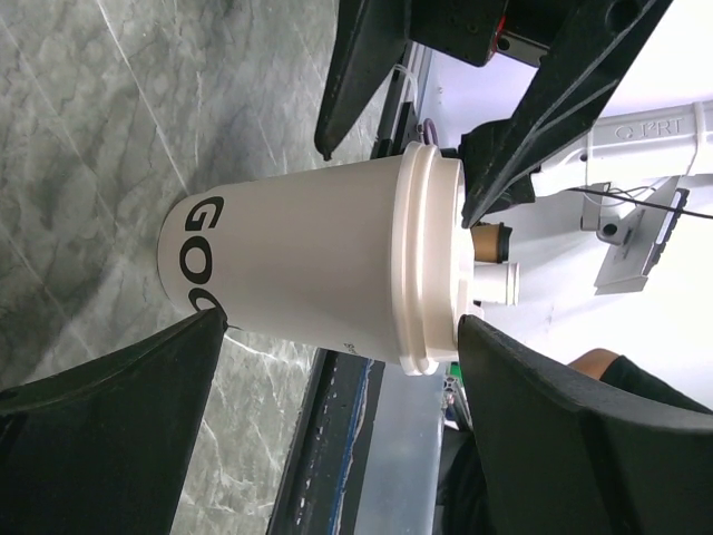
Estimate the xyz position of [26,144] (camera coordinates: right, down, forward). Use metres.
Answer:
(-0.104, -0.040, 0.137)

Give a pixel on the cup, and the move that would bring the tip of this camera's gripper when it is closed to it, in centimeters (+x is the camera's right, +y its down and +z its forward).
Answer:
[312, 268], offset (-0.9, -1.8, -0.1)

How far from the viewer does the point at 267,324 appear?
0.555 ft

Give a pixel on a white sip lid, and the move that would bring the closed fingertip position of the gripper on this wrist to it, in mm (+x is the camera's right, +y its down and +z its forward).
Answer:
(429, 258), offset (29, -21, -15)

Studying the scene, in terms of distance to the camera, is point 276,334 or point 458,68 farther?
point 458,68

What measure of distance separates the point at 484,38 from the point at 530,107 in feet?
0.212

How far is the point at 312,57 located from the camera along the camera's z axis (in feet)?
1.027

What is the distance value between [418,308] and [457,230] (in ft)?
0.108

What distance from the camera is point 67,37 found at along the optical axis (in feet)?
0.486

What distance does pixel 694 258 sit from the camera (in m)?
1.046

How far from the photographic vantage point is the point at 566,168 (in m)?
0.408

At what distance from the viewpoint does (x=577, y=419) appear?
0.070m

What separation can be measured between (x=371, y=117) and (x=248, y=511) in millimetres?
350

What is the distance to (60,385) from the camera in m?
0.083

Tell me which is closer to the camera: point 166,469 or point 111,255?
point 166,469

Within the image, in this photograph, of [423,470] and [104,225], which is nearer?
[104,225]

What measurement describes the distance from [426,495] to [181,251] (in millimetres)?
669

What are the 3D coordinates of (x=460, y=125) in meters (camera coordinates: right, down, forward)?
(0.192, -0.263, 0.789)

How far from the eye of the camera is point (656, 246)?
646mm
